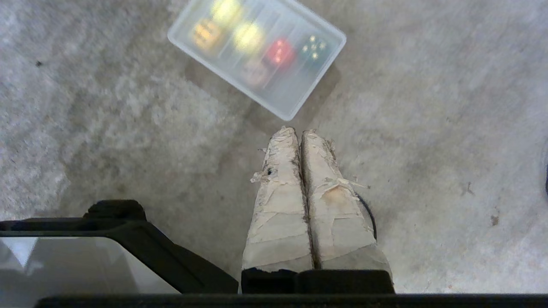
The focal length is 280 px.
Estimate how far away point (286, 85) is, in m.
0.499
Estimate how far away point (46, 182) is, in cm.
58.1
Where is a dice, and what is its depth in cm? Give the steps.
Position in the image: (280, 52)
Edges: (272, 65), (289, 43)
Apparent span = √((289 - 272)² + (65 - 43)²) = 28 px
Actual span ≈ 4.9 cm
Depth = focal length × actual span / apparent span = 280 × 4.9 / 28 = 49.0 cm
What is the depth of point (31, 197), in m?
0.583
